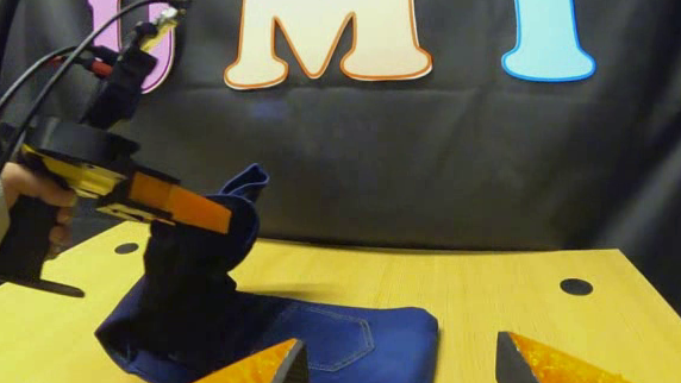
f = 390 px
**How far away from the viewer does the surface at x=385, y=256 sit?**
691 millimeters.

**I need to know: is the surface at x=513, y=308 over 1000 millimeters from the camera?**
No.

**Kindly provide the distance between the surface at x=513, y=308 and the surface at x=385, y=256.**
273 millimeters.

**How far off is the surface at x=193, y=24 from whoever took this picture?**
657 millimeters.

